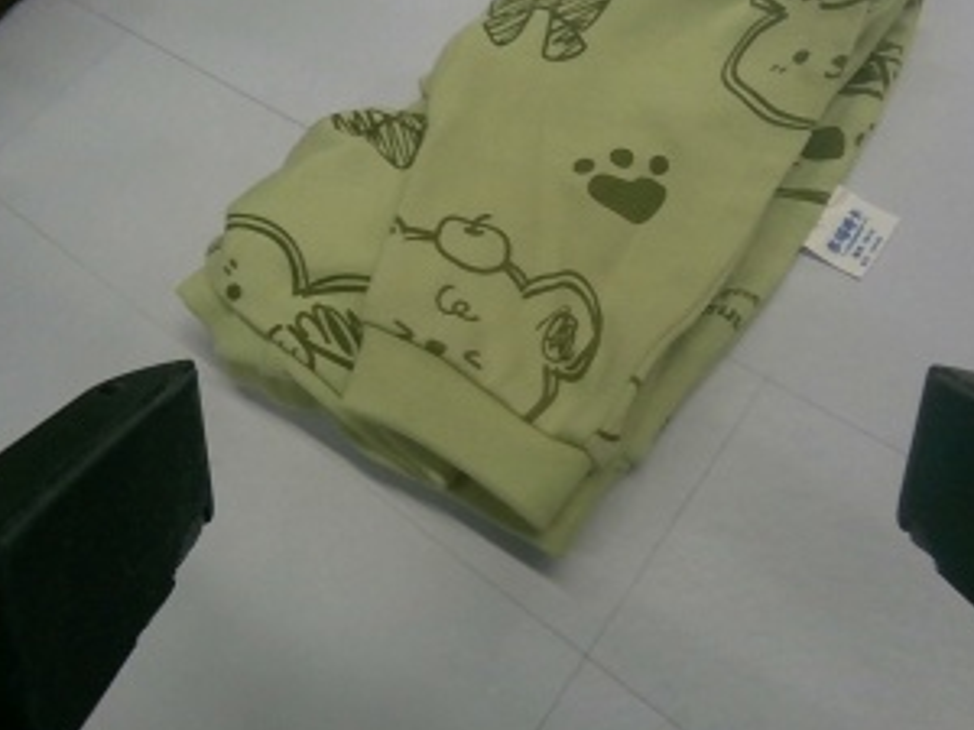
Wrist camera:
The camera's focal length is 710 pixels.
Prompt: Looking at the picture, what's the actual width of the small white tag? I need it in centimeters.
Response: 2

